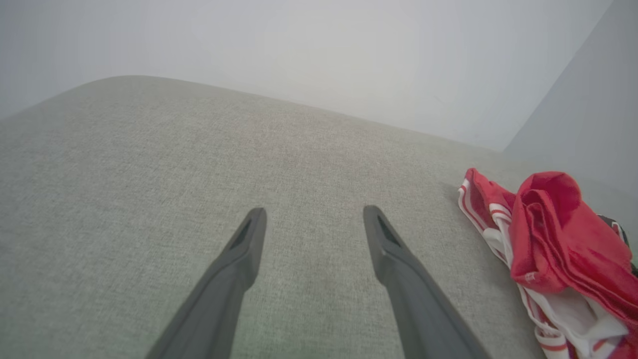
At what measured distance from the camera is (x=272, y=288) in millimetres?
159

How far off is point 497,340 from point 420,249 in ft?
0.254

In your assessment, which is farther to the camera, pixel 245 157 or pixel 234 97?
pixel 234 97

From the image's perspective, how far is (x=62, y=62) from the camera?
557 millimetres

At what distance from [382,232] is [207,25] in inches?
24.27

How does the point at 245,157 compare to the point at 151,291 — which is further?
the point at 245,157

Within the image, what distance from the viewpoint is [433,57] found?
1.816 ft

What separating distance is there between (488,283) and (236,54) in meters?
0.610

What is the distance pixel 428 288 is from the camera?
0.207 ft

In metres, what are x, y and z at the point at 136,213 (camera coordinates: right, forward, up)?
(-0.139, 0.183, -0.035)

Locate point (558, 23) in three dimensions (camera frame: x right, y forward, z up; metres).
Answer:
(0.520, 0.490, 0.311)

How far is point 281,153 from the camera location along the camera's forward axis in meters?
0.272

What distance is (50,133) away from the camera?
9.57 inches

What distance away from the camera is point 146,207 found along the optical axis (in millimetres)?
189

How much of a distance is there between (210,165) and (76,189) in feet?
0.346

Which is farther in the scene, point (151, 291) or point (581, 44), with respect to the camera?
point (581, 44)

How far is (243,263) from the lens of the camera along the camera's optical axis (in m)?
0.078

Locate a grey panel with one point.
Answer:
(588, 100)
